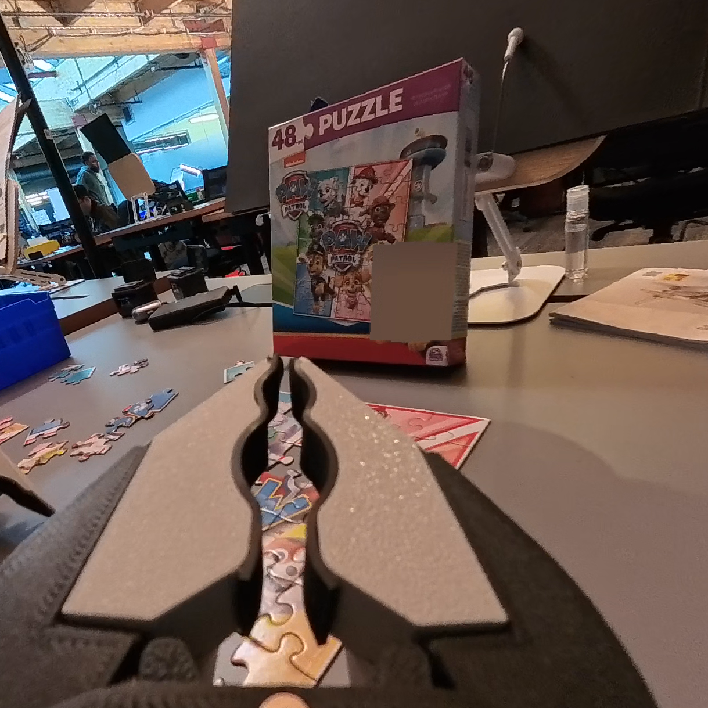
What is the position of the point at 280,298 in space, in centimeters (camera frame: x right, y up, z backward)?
(-7.5, 5.1, -45.5)

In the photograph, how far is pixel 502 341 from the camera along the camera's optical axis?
1.408ft

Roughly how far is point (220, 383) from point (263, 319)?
193mm

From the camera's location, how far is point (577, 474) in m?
0.259

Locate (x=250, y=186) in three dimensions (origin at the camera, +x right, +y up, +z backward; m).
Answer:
(-0.125, 0.192, -0.555)

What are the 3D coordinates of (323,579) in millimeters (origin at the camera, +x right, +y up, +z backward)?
(-5, -34, -68)

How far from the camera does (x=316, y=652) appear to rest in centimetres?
18.0

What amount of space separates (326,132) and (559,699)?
42.6 centimetres

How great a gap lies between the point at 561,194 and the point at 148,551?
175.39 inches

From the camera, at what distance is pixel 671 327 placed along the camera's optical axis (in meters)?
0.379

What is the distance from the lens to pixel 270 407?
4.64 inches

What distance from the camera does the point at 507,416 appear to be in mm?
320

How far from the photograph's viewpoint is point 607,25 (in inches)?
14.09

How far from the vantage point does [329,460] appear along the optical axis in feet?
0.310

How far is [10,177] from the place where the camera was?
3.752 feet
